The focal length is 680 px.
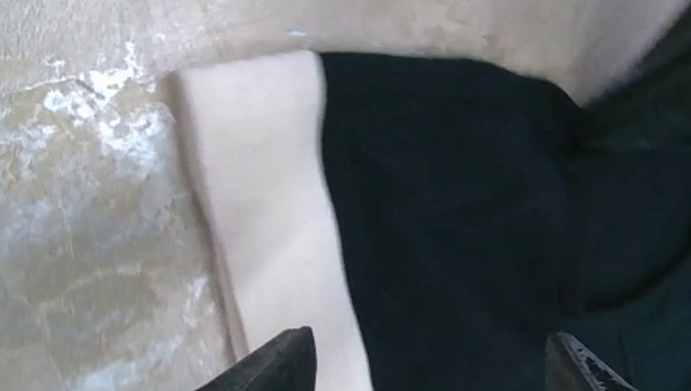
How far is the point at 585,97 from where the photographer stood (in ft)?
0.82

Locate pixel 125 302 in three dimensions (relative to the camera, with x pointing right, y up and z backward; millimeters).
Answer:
(-56, -28, -186)

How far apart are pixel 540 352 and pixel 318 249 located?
0.10m

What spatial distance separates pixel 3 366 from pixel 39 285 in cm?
2.1

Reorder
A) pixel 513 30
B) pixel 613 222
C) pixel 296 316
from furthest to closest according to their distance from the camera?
pixel 613 222
pixel 513 30
pixel 296 316

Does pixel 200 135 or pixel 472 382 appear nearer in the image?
pixel 200 135

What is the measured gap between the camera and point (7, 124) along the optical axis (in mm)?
170

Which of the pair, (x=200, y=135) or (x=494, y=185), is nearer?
(x=200, y=135)

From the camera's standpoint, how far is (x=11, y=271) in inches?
6.83

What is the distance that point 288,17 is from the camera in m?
0.20

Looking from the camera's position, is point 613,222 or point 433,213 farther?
point 613,222

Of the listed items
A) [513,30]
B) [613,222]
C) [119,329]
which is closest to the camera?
[119,329]

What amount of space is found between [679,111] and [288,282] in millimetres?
133

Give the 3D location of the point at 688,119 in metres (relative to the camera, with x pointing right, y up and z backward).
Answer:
(0.110, 0.025, -0.203)

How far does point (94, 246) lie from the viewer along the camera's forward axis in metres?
0.18

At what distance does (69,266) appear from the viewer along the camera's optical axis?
179 millimetres

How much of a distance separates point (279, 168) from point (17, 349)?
78mm

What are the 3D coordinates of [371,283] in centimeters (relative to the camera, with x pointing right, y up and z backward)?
(0.9, -2.8, -21.6)

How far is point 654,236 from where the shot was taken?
0.27m

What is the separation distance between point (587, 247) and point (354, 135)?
0.363 ft

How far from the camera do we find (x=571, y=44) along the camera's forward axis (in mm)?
243

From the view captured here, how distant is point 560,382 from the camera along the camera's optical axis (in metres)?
0.12

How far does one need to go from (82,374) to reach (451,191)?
11.9cm
